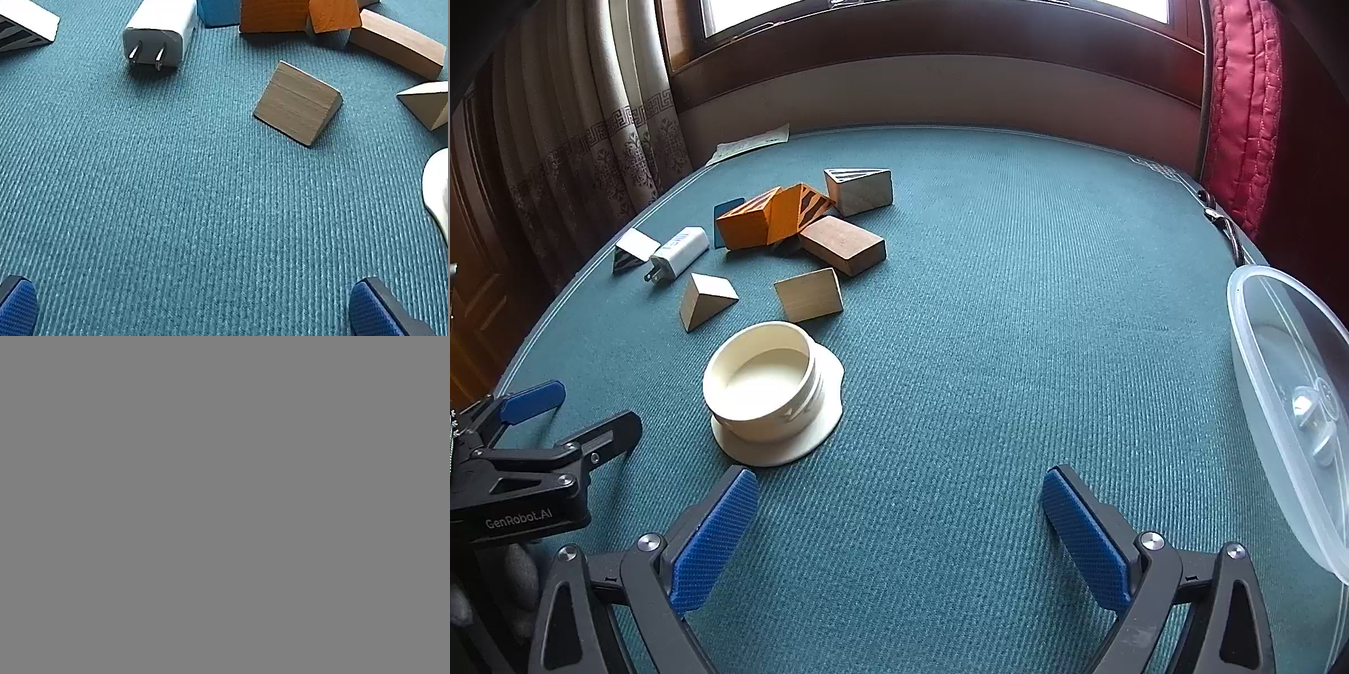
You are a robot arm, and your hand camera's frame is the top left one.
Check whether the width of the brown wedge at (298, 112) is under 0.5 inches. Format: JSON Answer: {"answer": false}
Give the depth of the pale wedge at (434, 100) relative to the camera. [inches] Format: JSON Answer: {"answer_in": 6.0}
